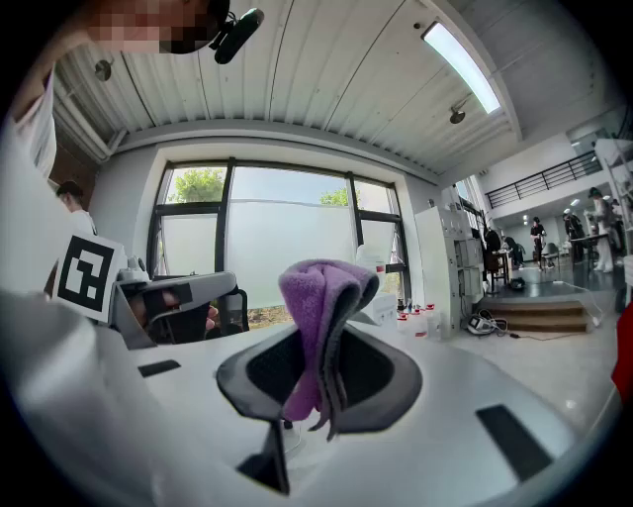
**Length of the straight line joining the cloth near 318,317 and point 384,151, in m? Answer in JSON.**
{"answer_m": 2.65}

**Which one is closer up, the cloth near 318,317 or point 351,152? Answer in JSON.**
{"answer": "cloth near 318,317"}

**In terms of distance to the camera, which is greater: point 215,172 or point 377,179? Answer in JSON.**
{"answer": "point 377,179"}

